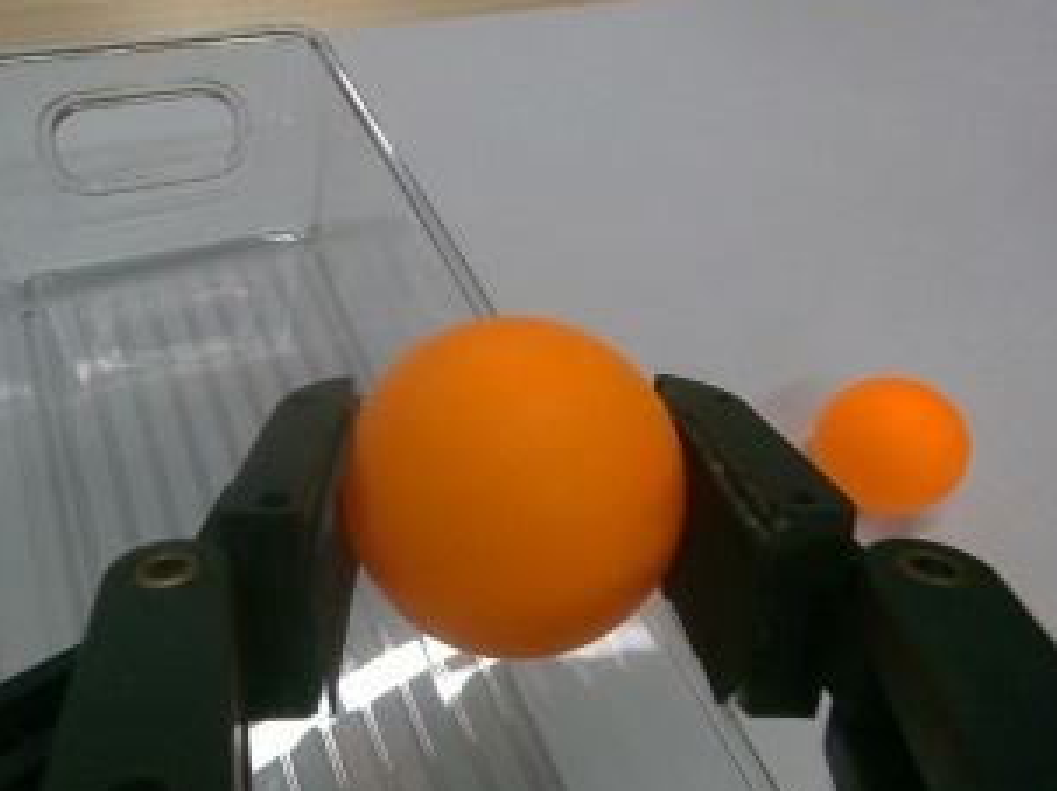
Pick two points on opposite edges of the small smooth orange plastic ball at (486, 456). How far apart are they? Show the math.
True size ~ 3.4 cm
Edges: (396, 366), (636, 606)
Size in pixels = sqrt((636 - 396)**2 + (606 - 366)**2) = 339 px
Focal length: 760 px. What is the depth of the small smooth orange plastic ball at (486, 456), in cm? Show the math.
Depth = focal length * true size / size in pixels = 760 * 3.4 / 339 = 7.6 cm
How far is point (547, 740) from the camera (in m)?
0.179
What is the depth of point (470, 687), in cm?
18.4
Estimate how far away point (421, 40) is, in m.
0.344
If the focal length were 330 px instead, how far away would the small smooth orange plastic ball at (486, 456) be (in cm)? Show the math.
Depth = focal length * true size / size in pixels = 330 * 3.4 / 339 = 3.3 cm
